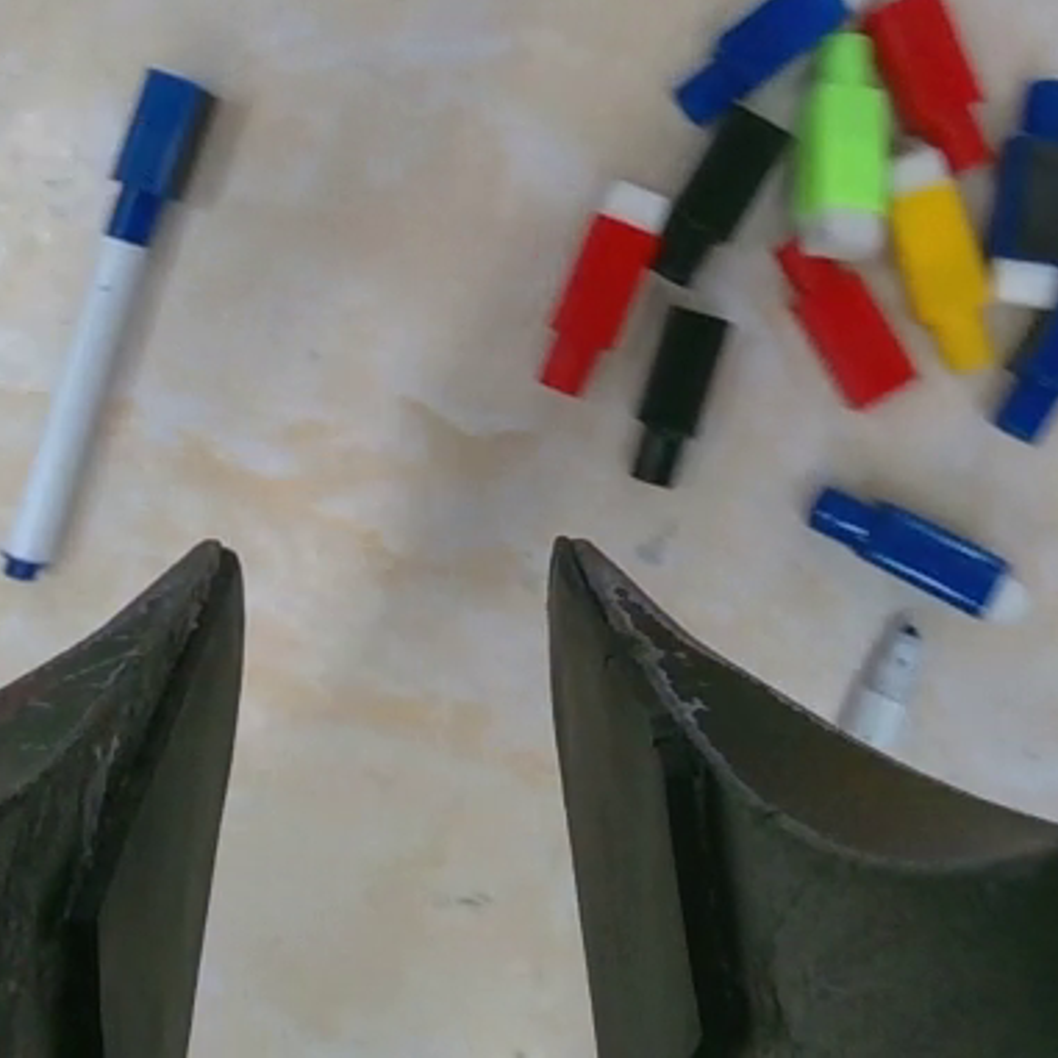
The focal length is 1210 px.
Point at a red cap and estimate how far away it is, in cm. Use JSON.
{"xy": [840, 315], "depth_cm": 21.8}
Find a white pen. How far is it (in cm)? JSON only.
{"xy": [170, 115], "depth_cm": 22.8}
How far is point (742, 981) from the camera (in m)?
0.063
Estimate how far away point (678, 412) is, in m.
0.221
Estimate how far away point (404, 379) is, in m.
0.238
